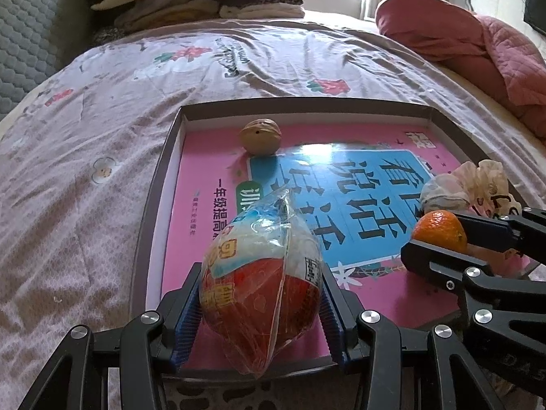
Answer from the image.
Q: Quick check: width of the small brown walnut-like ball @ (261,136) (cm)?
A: about 3.4cm
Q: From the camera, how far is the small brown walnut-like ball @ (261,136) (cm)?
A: about 20.0cm
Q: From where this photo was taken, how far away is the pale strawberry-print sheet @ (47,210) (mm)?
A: about 158mm
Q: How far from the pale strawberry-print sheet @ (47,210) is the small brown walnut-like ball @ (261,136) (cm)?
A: about 19.7cm
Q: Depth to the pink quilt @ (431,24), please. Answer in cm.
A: about 50.8cm
